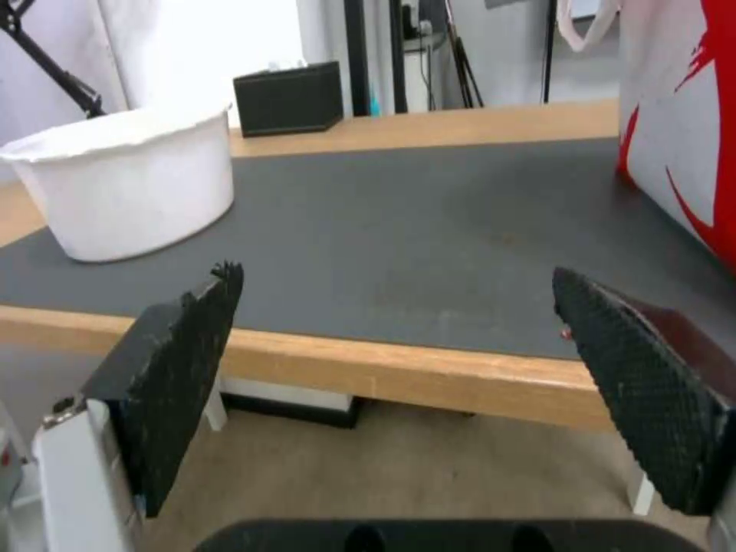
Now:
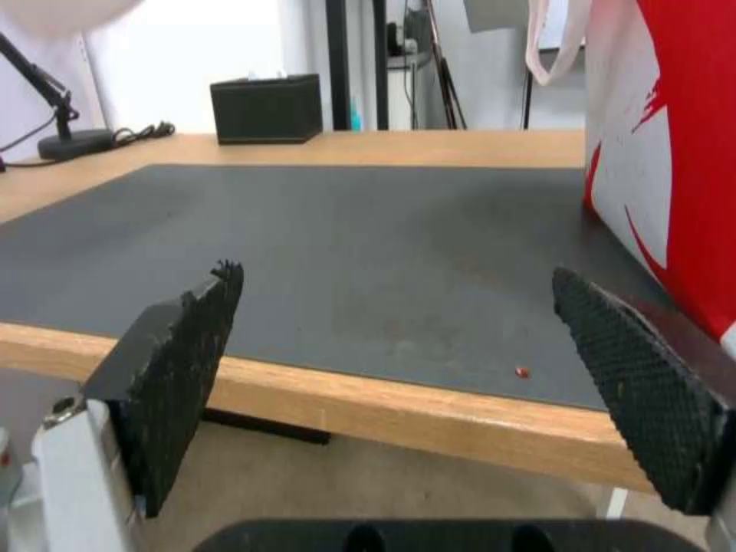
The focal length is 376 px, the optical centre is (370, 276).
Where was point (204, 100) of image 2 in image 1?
[228, 95]
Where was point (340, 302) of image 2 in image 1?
[380, 278]
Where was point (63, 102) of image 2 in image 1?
[94, 106]
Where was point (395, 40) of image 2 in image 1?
[410, 22]
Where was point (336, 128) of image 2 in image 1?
[355, 114]
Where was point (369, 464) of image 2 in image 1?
[396, 446]
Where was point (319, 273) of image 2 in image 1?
[356, 252]
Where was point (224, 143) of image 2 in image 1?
[248, 136]
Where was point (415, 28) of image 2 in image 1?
[430, 9]
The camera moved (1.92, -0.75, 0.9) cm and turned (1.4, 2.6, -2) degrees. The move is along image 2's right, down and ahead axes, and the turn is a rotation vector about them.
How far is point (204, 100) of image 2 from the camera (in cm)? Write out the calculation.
Match in image 1: (228, 95)
Lens distortion: small, but non-square pixels can throw off triangulation
Estimated depth ≈ 93.1 cm
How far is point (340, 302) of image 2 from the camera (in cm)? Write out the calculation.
Match in image 1: (380, 278)
Lens distortion: small
Without the rotation = (380, 278) rotated by (-1.4, -2.6, 2) degrees = (363, 287)
Shift in x = 363 − 340 = 23 px
Pixels from centre = 363 − 370 = -7 px
Depth = (focal length × move right − pixels from centre × move ahead) ÷ shift = (376 × 1.92 − (-7) × 0.9) ÷ 23 = (721.92 − (-6.3)) ÷ 23 = 728.22 ÷ 23 = 31.7 cm
